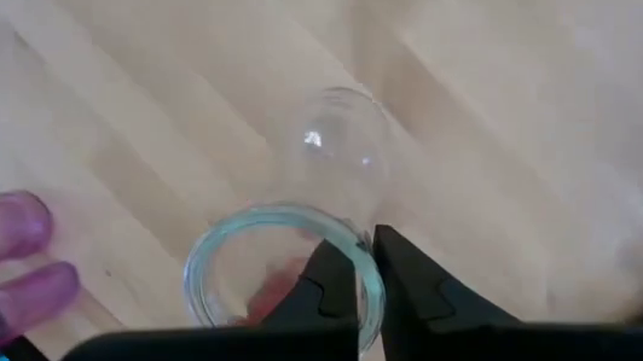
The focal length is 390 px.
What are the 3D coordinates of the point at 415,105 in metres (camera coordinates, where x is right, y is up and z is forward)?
(0.078, 0.062, 0.326)

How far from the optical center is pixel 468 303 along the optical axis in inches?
2.54

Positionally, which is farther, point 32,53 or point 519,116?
point 32,53

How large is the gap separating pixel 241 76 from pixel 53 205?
0.740 ft

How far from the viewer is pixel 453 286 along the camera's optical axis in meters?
0.071

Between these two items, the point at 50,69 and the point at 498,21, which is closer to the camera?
the point at 498,21

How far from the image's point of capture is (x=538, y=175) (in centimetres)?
31.9

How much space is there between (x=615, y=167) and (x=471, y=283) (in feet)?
0.485

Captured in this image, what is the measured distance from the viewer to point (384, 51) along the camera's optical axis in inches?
12.75

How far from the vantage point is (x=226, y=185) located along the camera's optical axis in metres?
0.353

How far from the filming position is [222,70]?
34.2 centimetres

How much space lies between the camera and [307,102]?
13.25 inches

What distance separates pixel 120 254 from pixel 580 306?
417 mm

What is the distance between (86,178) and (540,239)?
0.413 meters

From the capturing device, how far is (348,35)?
326mm

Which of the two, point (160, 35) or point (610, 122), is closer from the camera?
point (610, 122)

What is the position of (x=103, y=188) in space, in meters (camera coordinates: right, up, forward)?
(-0.207, -0.008, 0.368)

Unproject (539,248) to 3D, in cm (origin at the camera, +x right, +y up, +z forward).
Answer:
(18.3, -5.7, 32.6)

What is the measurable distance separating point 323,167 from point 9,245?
283 millimetres

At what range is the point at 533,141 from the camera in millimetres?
317

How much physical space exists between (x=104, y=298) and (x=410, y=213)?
0.307 metres
